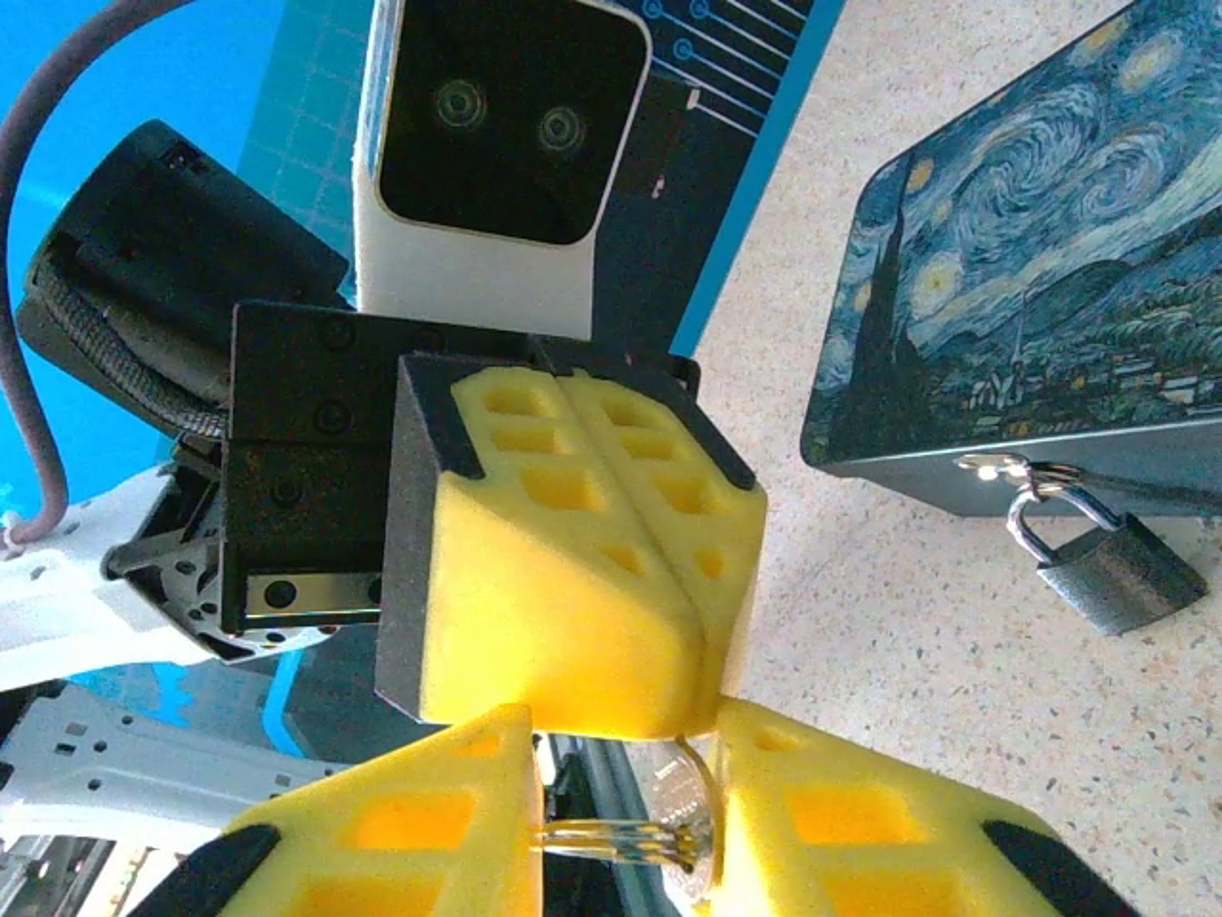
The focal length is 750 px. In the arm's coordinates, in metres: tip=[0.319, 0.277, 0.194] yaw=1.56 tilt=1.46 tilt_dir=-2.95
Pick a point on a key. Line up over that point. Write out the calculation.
Key: at (678, 788)
Spot straight below the gripper: (624, 743)
Error right in the picture ≈ 0.002 m
Error up in the picture ≈ -0.005 m
Picture right, in the arm's axes = (cos(yaw), sin(yaw)) = (cos(1.56), sin(1.56)) = (0.011, 1.000)
Picture up, in the arm's axes = (-sin(yaw), cos(yaw)) = (-1.000, 0.011)
Move = error right × picture right + error up × picture up = 0.002 × (0.011, 1.000) + (-0.005) × (-1.000, 0.011) = (0.005, 0.002) m
New position = tip + move = (0.319, 0.277) + (0.005, 0.002) = (0.324, 0.279) m
Length of the move = √(0.005² + 0.002²) = 0.005 m
Lined up already (within 0.02 m)? 0.005 < 0.02, so yes
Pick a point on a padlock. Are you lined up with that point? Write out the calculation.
Padlock: at (1117, 570)
Spot straight below the gripper: (624, 743)
Error right in the picture ≈ 0.002 m
Error up in the picture ≈ 0.094 m
Picture right, in the arm's axes = (cos(yaw), sin(yaw)) = (cos(1.56), sin(1.56)) = (0.011, 1.000)
Picture up, in the arm's axes = (-sin(yaw), cos(yaw)) = (-1.000, 0.011)
Move = error right × picture right + error up × picture up = 0.002 × (0.011, 1.000) + 0.094 × (-1.000, 0.011) = (-0.094, 0.003) m
New position = tip + move = (0.319, 0.277) + (-0.094, 0.003) = (0.225, 0.280) m
Length of the move = √((-0.094)² + 0.003²) = 0.094 m
Lined up (within 0.02 m)? 0.094 ≥ 0.02, so no
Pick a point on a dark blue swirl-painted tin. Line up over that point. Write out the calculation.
Dark blue swirl-painted tin: at (1032, 287)
Spot straight below the gripper: (624, 743)
Error right in the picture ≈ 0.046 m
Error up in the picture ≈ 0.141 m
Picture right, in the arm's axes = (cos(yaw), sin(yaw)) = (cos(1.56), sin(1.56)) = (0.011, 1.000)
Picture up, in the arm's axes = (-sin(yaw), cos(yaw)) = (-1.000, 0.011)
Move = error right × picture right + error up × picture up = 0.046 × (0.011, 1.000) + 0.141 × (-1.000, 0.011) = (-0.140, 0.048) m
New position = tip + move = (0.319, 0.277) + (-0.140, 0.048) = (0.179, 0.325) m
Length of the move = √((-0.140)² + 0.048²) = 0.148 m
Lined up already (within 0.02 m)? 0.148 ≥ 0.02, so no
